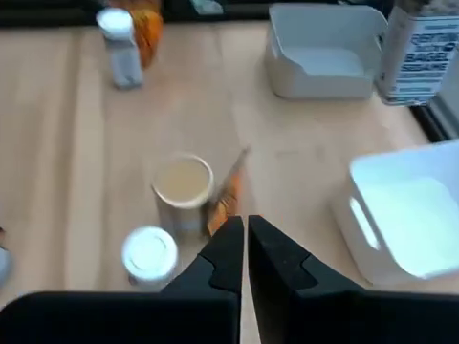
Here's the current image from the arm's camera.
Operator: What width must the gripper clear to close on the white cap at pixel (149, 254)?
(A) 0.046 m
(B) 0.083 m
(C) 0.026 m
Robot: A
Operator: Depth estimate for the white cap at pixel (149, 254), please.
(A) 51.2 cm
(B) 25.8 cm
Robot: B
